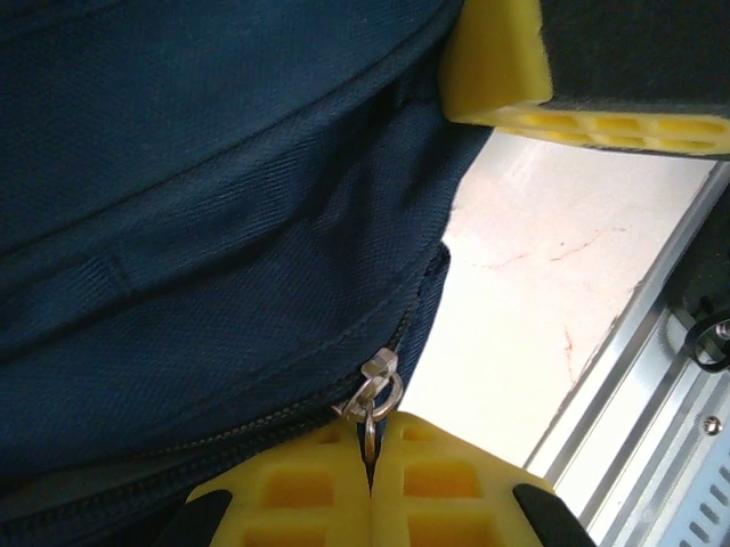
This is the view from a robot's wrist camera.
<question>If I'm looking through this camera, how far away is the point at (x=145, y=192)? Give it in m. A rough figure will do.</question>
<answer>roughly 0.07 m</answer>
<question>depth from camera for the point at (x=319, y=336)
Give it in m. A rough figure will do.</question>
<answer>roughly 0.08 m</answer>
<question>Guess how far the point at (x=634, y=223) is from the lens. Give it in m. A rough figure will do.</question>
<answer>roughly 0.21 m</answer>
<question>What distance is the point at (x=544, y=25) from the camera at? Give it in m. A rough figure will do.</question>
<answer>roughly 0.07 m</answer>
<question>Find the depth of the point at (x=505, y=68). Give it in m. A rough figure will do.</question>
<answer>roughly 0.08 m</answer>
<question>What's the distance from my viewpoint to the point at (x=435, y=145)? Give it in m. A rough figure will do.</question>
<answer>roughly 0.10 m</answer>
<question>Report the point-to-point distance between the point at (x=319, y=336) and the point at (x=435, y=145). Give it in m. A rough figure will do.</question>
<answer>roughly 0.05 m</answer>
